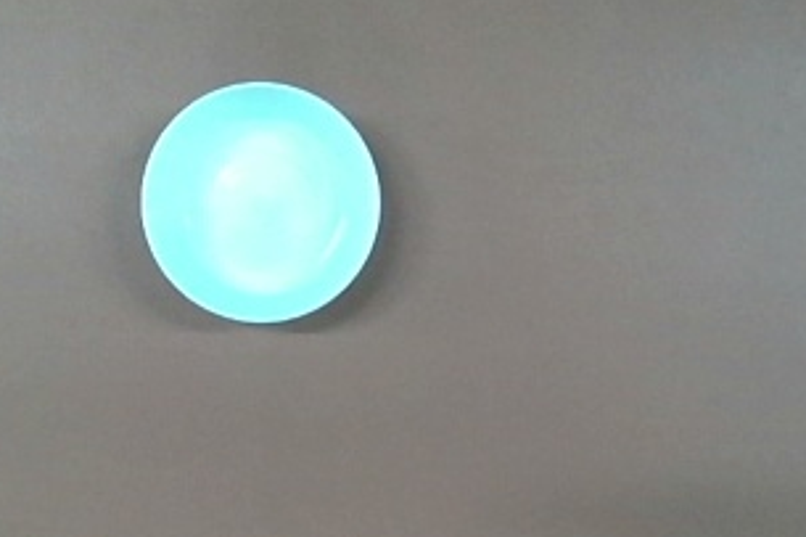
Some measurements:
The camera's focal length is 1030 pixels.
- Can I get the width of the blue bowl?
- roughly 4.9 inches
